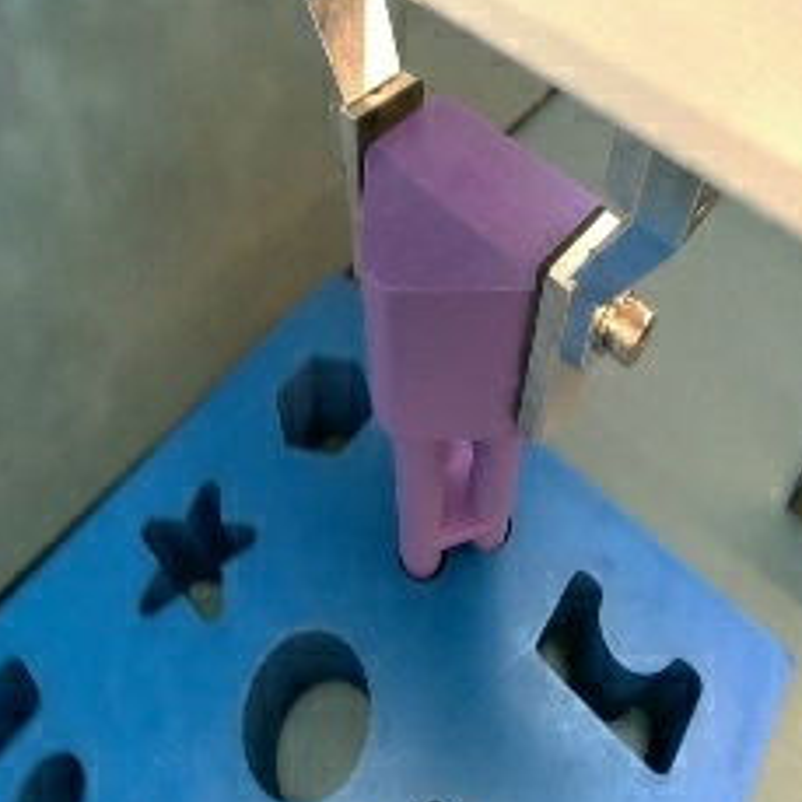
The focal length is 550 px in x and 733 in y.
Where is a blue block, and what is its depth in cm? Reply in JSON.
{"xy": [117, 737], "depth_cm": 18.0}
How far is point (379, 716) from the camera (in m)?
0.171
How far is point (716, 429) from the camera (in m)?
0.289
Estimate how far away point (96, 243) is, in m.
0.269
